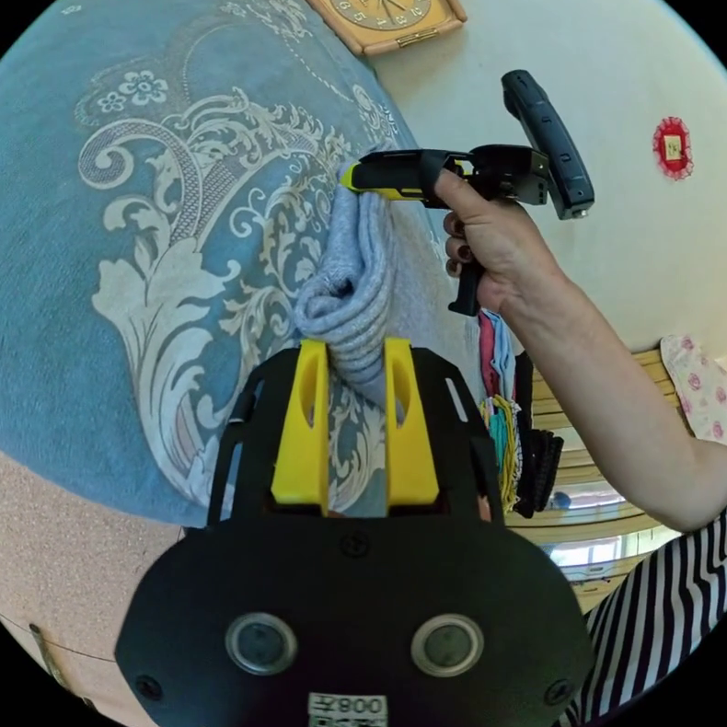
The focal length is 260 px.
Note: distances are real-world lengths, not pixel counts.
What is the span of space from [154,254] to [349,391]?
0.518 feet

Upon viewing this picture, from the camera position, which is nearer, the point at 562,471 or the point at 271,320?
the point at 271,320

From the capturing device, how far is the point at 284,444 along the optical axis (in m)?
0.074

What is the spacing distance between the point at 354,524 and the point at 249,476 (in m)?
0.033

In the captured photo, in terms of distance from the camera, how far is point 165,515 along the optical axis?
0.291ft

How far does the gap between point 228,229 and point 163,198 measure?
0.040 metres

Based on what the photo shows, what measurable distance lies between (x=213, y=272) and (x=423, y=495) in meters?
0.129

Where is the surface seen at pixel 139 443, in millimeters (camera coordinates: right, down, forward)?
(-87, 33, 75)

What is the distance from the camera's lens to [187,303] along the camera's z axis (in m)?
0.097

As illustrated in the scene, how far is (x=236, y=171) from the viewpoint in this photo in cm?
12.0

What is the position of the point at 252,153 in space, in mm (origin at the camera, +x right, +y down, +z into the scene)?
(-76, -144, 130)

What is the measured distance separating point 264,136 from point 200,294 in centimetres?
14.5

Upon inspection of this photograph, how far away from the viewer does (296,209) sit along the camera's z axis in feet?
0.543

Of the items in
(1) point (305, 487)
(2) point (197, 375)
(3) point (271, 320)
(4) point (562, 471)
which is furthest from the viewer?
(4) point (562, 471)

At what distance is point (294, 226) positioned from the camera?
16.3 centimetres

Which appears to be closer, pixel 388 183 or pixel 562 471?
pixel 388 183

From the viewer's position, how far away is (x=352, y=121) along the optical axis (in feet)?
0.880

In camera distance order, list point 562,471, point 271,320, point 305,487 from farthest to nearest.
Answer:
1. point 562,471
2. point 271,320
3. point 305,487

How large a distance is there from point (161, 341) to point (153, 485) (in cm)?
6.2

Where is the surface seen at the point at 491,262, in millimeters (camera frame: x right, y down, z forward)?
(98, -75, 173)

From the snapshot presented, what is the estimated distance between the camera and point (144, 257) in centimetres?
8.0

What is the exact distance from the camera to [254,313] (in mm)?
129

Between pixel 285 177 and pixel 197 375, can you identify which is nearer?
pixel 197 375
